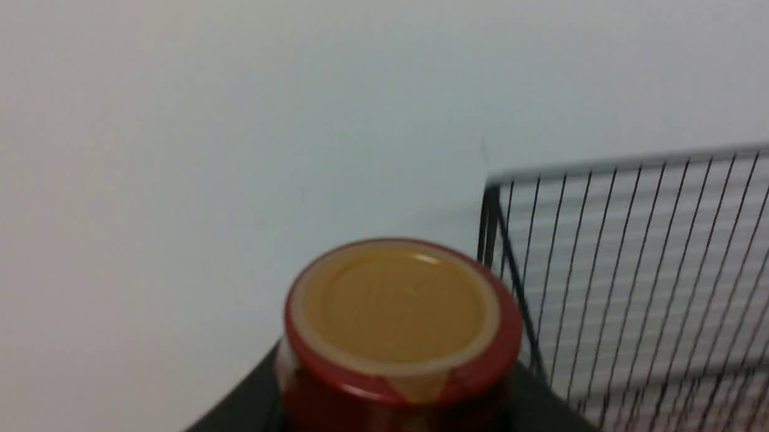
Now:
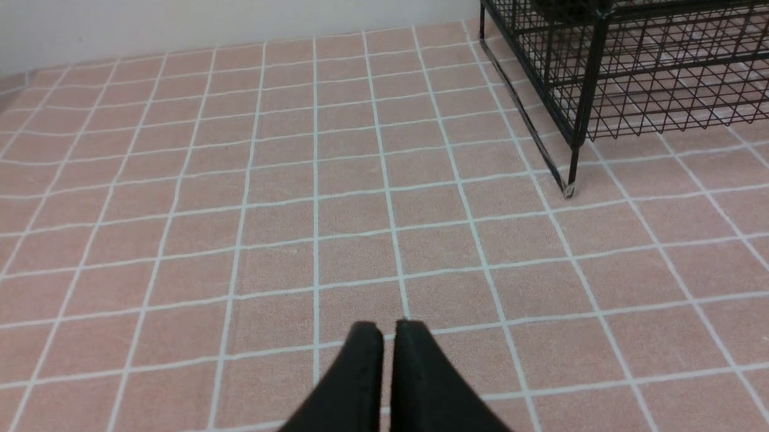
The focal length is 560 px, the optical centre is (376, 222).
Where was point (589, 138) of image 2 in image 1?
out of view
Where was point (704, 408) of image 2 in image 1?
out of view
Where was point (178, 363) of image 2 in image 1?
out of view
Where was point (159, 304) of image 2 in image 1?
out of view
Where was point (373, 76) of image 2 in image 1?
out of view
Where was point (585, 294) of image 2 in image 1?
out of view
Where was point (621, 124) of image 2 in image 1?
out of view
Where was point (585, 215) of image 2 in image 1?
out of view
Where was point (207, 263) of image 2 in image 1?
out of view
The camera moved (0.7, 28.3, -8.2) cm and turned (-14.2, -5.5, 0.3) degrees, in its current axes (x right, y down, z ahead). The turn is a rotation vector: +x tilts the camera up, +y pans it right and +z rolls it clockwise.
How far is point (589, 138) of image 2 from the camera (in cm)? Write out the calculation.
Same point in image 1: out of view, so can't triangulate
Depth by eye ≈ 41.8 cm
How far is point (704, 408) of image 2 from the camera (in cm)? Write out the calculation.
Same point in image 1: out of view, so can't triangulate
Depth by eye ≈ 26.0 cm
